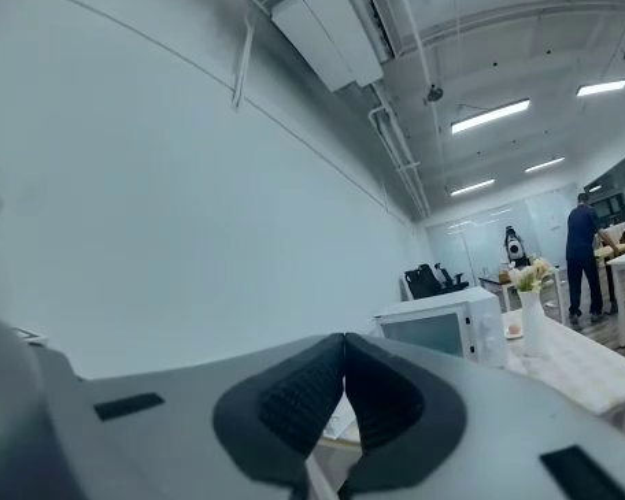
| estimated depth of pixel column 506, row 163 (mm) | 3898 |
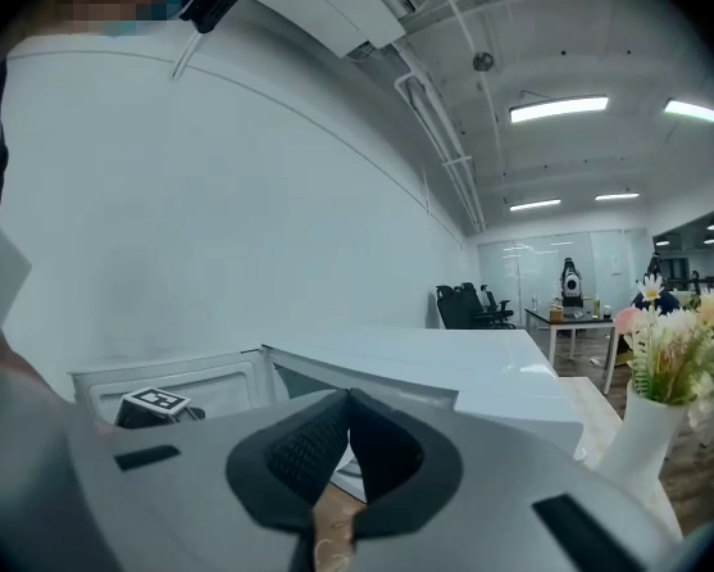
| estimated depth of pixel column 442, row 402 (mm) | 147 |
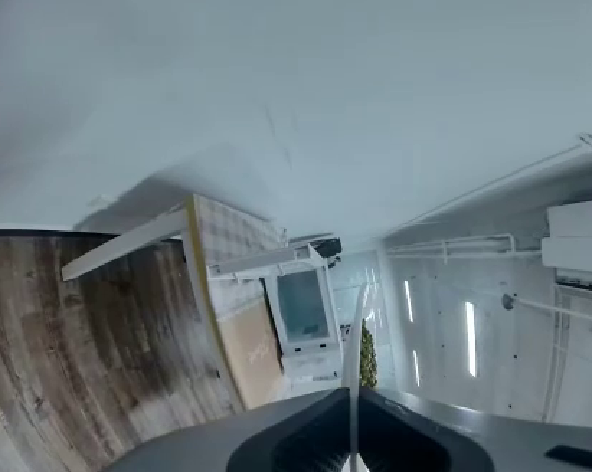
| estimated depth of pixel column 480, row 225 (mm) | 2561 |
